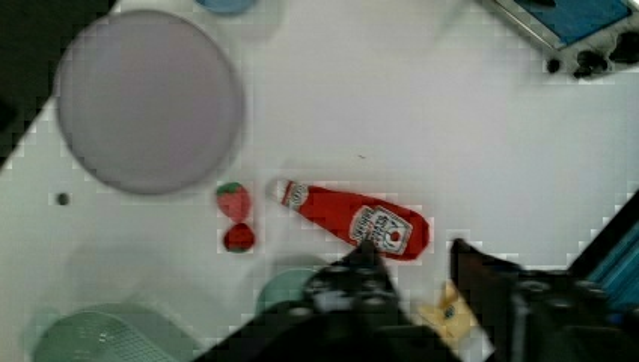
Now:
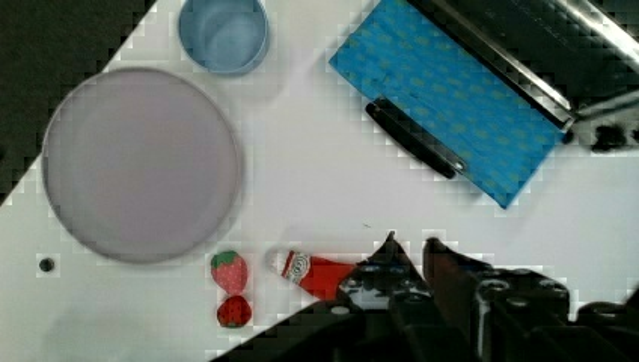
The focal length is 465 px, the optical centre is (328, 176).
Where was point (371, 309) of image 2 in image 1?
on the gripper
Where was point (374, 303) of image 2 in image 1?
on the gripper
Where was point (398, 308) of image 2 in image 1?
on the gripper
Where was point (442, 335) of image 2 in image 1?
on the gripper
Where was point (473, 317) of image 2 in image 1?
on the gripper
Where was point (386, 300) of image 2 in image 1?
on the gripper
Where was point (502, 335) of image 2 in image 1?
on the gripper
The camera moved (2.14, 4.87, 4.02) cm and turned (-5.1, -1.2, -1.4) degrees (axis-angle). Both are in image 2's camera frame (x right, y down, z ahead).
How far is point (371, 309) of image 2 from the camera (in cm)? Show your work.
In image 1: it moves with the camera, so can't triangulate
Depth by eye ≈ 10.9 cm
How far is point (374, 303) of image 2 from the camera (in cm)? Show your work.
In image 1: it moves with the camera, so can't triangulate
Depth by eye ≈ 11.2 cm
